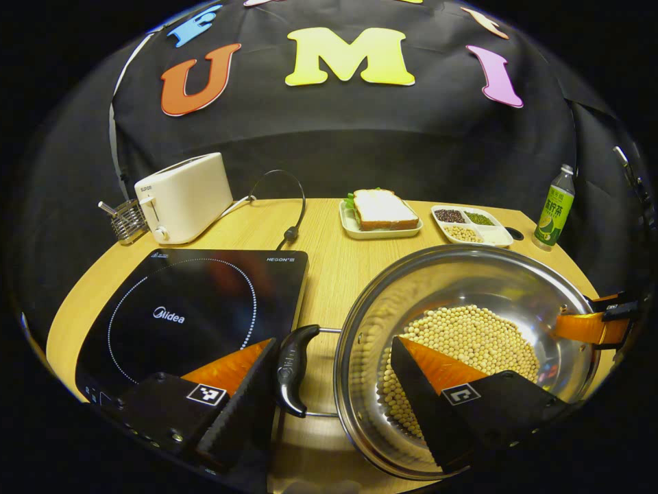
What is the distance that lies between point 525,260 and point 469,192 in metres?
0.483

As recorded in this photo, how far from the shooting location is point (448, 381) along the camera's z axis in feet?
0.253

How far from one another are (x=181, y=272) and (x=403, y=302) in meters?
0.263

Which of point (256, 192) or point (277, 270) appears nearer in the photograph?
point (277, 270)

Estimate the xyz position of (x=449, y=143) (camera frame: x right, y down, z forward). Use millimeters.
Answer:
(334, -337, 484)

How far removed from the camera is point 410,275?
0.642 ft

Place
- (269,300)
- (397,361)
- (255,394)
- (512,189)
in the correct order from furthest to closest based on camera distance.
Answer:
(512,189), (269,300), (397,361), (255,394)

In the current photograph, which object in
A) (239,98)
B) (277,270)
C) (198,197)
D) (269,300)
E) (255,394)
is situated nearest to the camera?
(255,394)

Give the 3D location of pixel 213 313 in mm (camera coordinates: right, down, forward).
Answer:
(-109, 70, 176)

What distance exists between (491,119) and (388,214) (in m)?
0.531

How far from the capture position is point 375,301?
0.168 meters

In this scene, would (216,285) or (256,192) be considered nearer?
(216,285)

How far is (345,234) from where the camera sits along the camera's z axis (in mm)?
381

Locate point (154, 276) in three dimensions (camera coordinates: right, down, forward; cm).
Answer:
(-23.6, 4.3, 22.3)

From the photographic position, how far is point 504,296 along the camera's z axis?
197mm

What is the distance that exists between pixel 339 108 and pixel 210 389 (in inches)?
24.85

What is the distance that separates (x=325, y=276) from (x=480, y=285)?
0.657ft

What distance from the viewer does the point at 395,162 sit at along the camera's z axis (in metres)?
0.540

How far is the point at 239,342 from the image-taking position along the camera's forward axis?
0.151m

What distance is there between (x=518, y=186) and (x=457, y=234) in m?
0.497

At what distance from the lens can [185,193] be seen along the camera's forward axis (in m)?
0.345

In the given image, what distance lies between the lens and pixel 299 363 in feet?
0.402

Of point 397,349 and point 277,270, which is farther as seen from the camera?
point 277,270
